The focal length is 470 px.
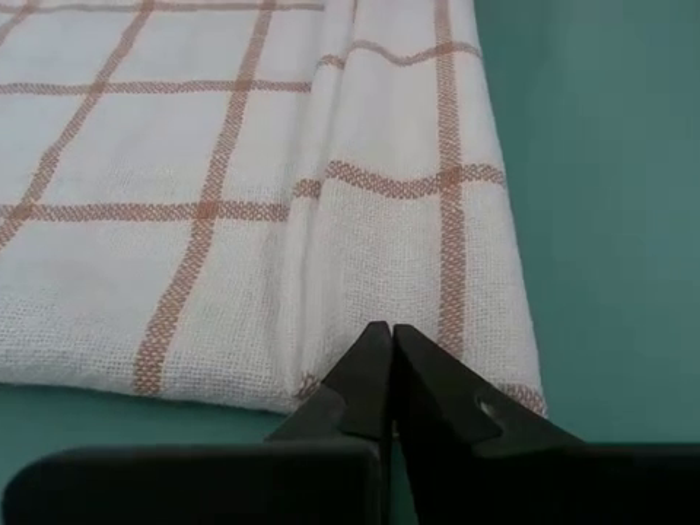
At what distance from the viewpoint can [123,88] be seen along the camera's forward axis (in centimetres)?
17.1

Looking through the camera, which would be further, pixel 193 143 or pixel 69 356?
pixel 193 143

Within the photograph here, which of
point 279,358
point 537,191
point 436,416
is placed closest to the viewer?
point 436,416

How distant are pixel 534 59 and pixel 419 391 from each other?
15.8 centimetres

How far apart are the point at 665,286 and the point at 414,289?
0.075m

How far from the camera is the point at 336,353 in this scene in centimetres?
10.5

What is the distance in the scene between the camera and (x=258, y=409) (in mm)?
110

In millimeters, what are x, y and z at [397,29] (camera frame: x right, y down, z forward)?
(16, -80, 162)

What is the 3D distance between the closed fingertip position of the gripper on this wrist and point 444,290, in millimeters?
18

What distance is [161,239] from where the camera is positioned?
0.133 meters

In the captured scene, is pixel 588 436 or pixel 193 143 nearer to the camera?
pixel 588 436

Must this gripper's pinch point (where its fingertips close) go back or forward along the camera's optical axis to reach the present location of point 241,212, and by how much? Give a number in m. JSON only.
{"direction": "forward", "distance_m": 0.028}

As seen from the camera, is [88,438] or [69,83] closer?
[88,438]

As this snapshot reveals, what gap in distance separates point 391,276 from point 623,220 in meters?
0.079

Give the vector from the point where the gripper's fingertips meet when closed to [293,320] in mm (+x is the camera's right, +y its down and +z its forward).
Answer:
(-23, -6, 2)

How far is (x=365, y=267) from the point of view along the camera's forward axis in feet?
0.376

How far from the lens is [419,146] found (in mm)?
133

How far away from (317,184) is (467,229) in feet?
0.143

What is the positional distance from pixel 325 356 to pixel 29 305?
0.078m

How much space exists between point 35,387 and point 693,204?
0.196 metres

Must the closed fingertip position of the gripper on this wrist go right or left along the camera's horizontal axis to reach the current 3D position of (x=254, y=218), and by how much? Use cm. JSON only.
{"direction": "left", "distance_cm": 3.7}

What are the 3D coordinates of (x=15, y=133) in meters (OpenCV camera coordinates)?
(-0.116, -0.045, 0.161)

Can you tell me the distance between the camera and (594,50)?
18.5 cm

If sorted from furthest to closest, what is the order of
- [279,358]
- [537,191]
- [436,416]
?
[537,191]
[279,358]
[436,416]

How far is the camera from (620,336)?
123 mm

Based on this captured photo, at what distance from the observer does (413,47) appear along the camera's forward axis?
0.156 meters

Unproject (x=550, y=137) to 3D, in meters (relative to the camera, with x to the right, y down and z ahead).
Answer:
(0.069, -0.043, 0.162)
